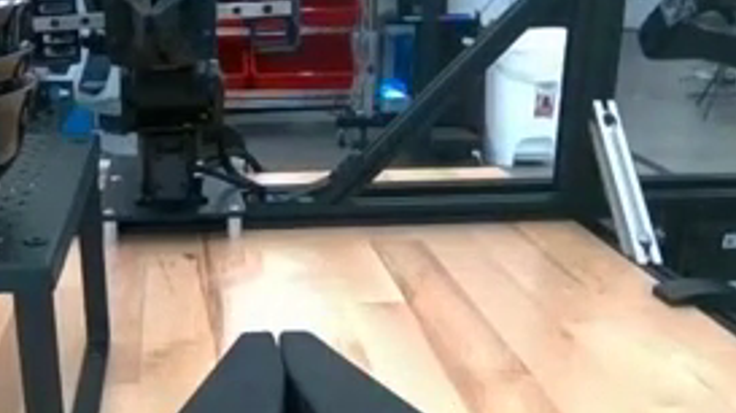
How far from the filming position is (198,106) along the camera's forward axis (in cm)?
72.1

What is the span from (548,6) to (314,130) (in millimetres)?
3421

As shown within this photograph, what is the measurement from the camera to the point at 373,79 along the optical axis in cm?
425.2

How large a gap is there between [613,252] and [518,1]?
0.729 feet

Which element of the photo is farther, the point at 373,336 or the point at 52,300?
the point at 373,336

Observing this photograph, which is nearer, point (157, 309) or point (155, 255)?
point (157, 309)

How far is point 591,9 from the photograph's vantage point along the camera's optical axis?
78.0 centimetres

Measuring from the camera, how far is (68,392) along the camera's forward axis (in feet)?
1.572

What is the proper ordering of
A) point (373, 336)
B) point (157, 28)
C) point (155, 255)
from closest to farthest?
point (157, 28) → point (373, 336) → point (155, 255)

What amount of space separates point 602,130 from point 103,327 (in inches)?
18.21

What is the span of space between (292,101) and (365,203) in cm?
348.2

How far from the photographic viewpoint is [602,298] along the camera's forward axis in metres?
0.661

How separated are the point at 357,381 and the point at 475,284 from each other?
23.40 inches

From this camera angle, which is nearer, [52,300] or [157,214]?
[52,300]

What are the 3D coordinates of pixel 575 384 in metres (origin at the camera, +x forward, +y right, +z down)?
(0.535, 0.117, 0.104)

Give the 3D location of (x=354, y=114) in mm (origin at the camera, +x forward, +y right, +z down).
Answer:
(4249, -82, -436)

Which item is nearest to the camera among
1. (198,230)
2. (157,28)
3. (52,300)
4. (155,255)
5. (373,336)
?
(52,300)

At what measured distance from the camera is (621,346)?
23.14 inches

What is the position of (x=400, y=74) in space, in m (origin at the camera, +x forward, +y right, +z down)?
(4.341, 0.135, -0.636)

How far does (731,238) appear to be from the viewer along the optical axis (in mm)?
859

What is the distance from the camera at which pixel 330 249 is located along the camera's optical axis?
0.734m

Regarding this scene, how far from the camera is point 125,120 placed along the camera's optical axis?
717mm

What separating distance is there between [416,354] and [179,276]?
0.204 m
